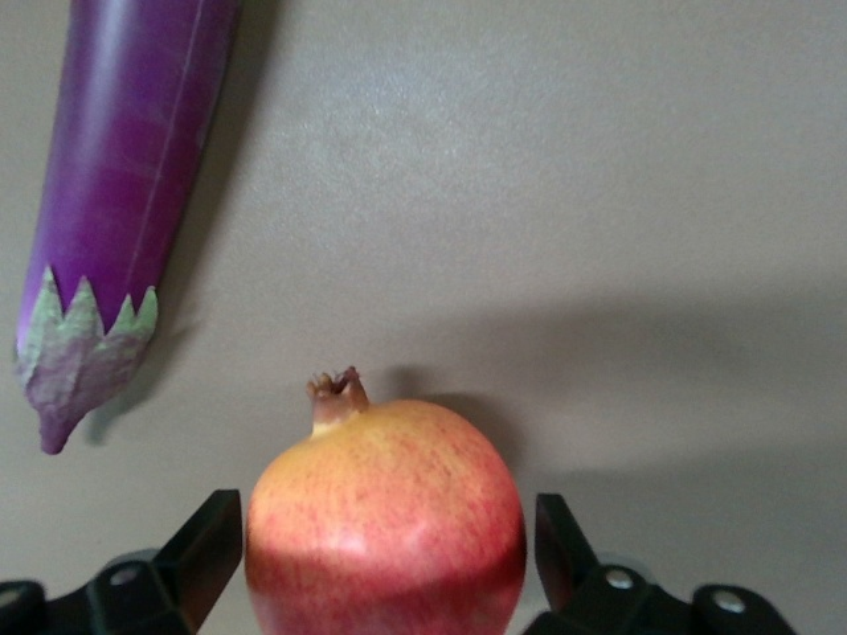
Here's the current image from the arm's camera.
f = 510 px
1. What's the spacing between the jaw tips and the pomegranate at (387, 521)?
5.6cm.
